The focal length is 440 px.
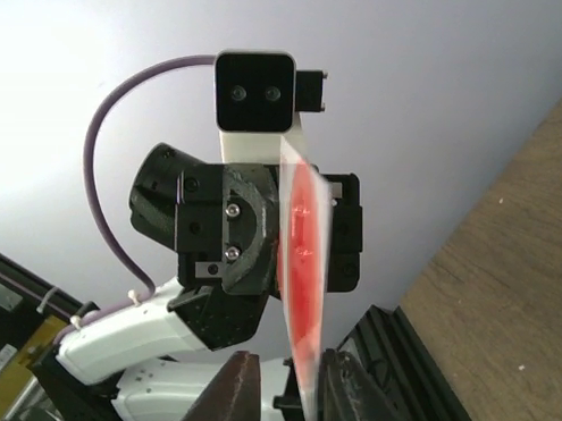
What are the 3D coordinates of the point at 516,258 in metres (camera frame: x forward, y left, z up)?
(0.494, -0.266, -0.054)

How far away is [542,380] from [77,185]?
66.0 cm

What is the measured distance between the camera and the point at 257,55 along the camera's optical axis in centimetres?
22.9

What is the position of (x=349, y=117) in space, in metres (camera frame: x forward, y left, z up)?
(0.685, -0.105, 0.143)

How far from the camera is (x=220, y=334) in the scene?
1.179 ft

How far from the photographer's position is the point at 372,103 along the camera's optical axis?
681mm

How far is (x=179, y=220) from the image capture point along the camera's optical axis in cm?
24.1

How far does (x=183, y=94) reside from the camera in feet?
2.16

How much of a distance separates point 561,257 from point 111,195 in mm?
606

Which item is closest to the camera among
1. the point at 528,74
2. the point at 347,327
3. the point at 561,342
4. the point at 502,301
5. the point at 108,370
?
the point at 561,342

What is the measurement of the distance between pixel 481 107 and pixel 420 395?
44.1cm

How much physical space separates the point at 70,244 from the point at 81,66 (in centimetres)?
27.9

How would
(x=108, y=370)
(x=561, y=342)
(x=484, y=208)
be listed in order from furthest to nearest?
1. (x=484, y=208)
2. (x=108, y=370)
3. (x=561, y=342)

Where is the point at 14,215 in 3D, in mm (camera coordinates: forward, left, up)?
(703, 425, -7)

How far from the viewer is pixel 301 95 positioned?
9.54 inches

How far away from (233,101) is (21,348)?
70.6 centimetres

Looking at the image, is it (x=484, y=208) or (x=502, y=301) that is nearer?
(x=502, y=301)

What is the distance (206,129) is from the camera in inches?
26.40

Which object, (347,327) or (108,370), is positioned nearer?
(108,370)

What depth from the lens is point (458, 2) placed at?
65.1 centimetres

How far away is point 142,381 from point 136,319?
4.56 inches

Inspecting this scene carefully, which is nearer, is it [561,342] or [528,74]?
[561,342]

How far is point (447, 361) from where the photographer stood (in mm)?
491
